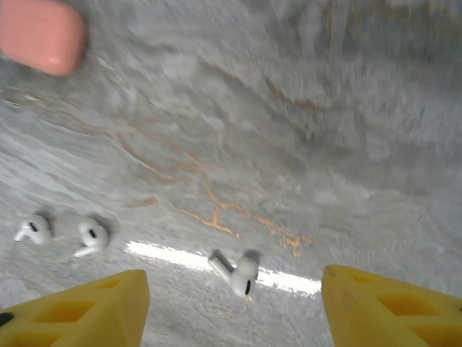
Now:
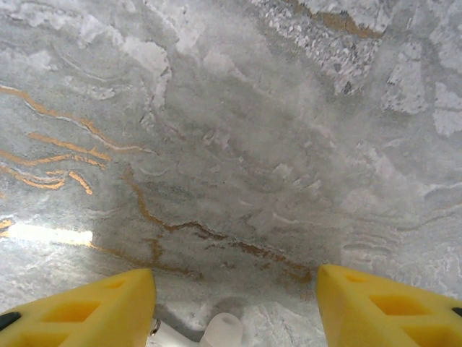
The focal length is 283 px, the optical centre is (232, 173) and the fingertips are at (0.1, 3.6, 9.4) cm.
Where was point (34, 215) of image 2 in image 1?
[163, 194]
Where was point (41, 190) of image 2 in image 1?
[168, 183]
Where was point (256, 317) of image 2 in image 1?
[267, 264]
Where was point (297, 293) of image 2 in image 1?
[291, 252]
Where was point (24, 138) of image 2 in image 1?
[163, 158]
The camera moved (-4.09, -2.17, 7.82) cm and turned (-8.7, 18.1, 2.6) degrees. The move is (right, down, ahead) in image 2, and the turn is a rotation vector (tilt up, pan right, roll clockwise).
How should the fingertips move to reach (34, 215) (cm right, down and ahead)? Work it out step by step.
Match in image 1: (163, 194)
Lens distortion: small
Without the rotation = (163, 194) rotated by (8.7, -18.1, -2.6) degrees = (57, 156)
Parallax in y = 156 - 215 = -59 px
Pixels from centre = 156 - 173 = -17 px
Depth = (focal length * move down - pixels from centre * move ahead) / parallax = (283 * (-2.17) - (-17) * 7.82) / (-59) = (-614.11 - (-132.94)) / (-59) = -481.17 / (-59) = 8.2 cm
Right of the camera = (x - centre x) * depth / focal length = (34 - 232) * 8.2 / 283 = -5.7 cm
Down from the camera = (y - centre y) * depth / focal length = (215 - 173) * 8.2 / 283 = 1.2 cm
From the fingertips = (right, down, depth) - fingertips = (-5.7, 1.2, 8.2) - (0.1, 3.6, 9.4) = (-5.8, -2.4, -1.2) cm
Between the fingers? no
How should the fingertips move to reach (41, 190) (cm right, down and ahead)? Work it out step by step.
Match in image 1: (168, 183)
Lens distortion: small
Without the rotation = (168, 183) rotated by (8.7, -18.1, -2.6) degrees = (62, 143)
Parallax in y = 143 - 190 = -47 px
Pixels from centre = 143 - 173 = -30 px
Depth = (focal length * move down - pixels from centre * move ahead) / parallax = (283 * (-2.17) - (-30) * 7.82) / (-47) = (-614.11 - (-234.6)) / (-47) = -379.51 / (-47) = 8.1 cm
Right of the camera = (x - centre x) * depth / focal length = (41 - 232) * 8.1 / 283 = -5.5 cm
Down from the camera = (y - centre y) * depth / focal length = (190 - 173) * 8.1 / 283 = 0.5 cm
From the fingertips = (right, down, depth) - fingertips = (-5.5, 0.5, 8.1) - (0.1, 3.6, 9.4) = (-5.6, -3.1, -1.3) cm
Between the fingers? no
